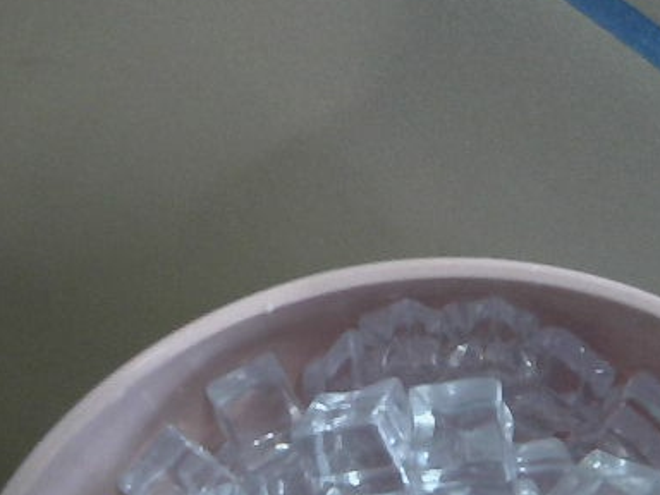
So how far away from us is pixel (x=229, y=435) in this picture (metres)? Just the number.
0.204
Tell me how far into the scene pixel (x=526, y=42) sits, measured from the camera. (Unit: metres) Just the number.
0.238
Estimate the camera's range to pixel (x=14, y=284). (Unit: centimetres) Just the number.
24.1
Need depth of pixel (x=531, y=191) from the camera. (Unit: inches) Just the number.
9.5
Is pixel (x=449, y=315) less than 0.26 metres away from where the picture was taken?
yes
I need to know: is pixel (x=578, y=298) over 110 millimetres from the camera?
yes
